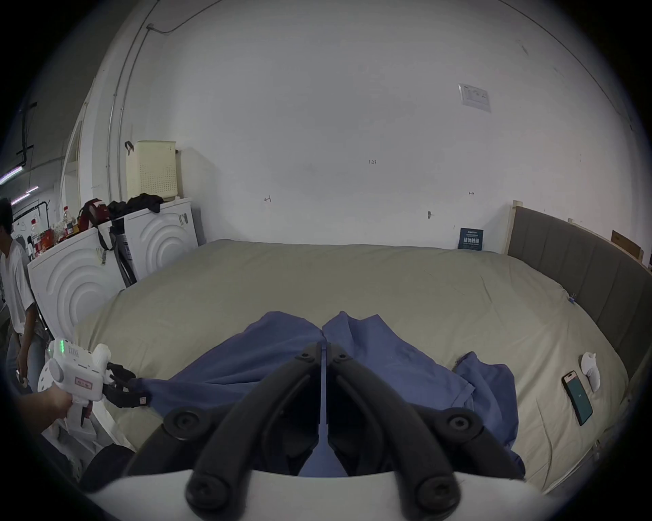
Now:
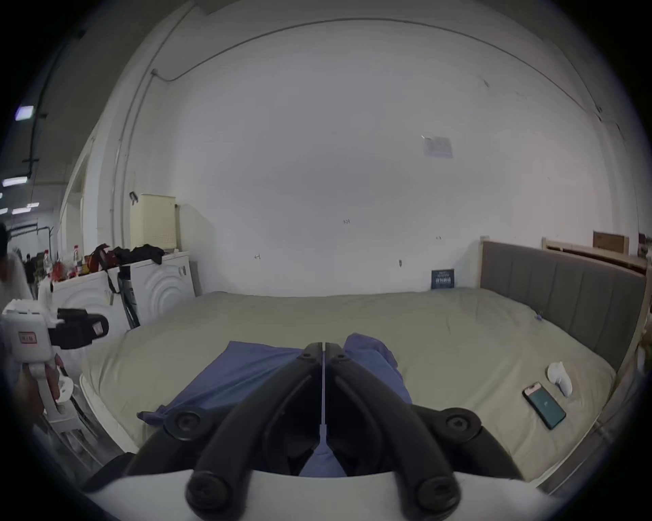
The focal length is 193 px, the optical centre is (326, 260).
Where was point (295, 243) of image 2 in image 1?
[312, 183]
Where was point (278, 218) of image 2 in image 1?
[293, 156]
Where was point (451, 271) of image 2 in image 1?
[480, 232]
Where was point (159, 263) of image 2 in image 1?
[157, 211]
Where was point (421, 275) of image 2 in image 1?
[450, 231]
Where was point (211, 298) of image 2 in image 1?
[214, 249]
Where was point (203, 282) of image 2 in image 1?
[207, 230]
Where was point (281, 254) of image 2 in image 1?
[295, 196]
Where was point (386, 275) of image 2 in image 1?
[412, 227]
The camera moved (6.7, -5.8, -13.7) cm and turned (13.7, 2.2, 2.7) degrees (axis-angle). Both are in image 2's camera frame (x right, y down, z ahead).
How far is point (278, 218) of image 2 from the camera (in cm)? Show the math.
In image 1: (293, 156)
Lens distortion: too large to triangulate
Depth ~ 125.6 cm
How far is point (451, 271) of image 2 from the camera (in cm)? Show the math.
In image 1: (480, 232)
Lens distortion: too large to triangulate
Depth ~ 114.2 cm
